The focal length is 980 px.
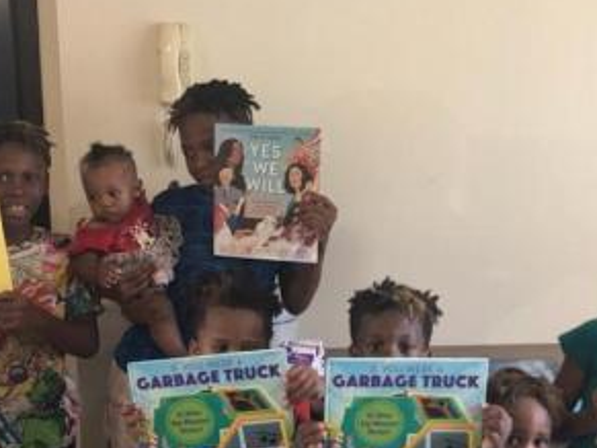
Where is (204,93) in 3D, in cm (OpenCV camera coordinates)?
(-22, -30, 231)

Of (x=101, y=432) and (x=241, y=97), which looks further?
(x=101, y=432)

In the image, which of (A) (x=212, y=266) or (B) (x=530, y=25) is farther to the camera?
(B) (x=530, y=25)

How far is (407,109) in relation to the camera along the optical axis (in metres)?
2.75

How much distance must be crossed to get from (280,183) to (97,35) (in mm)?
807

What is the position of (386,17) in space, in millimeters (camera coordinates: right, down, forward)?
(241, -560, 2704)

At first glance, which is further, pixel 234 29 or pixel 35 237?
pixel 234 29

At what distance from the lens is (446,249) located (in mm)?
2813

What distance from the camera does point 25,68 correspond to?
273cm

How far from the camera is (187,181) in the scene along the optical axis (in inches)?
107

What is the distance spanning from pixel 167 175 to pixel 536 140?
1.04m

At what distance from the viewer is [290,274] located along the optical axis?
234 centimetres

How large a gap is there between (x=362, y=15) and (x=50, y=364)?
1259 mm

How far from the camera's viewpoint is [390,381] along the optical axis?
5.48ft

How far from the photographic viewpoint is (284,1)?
2686 millimetres

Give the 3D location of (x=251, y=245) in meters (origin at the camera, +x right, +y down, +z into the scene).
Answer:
(-0.11, 0.05, 2.20)

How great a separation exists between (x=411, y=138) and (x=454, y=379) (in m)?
1.21

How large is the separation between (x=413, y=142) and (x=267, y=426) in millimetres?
1254

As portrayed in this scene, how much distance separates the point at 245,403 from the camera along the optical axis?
5.60 ft

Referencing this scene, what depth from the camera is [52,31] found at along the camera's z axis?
2.70 meters

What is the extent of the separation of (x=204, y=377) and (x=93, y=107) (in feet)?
4.01
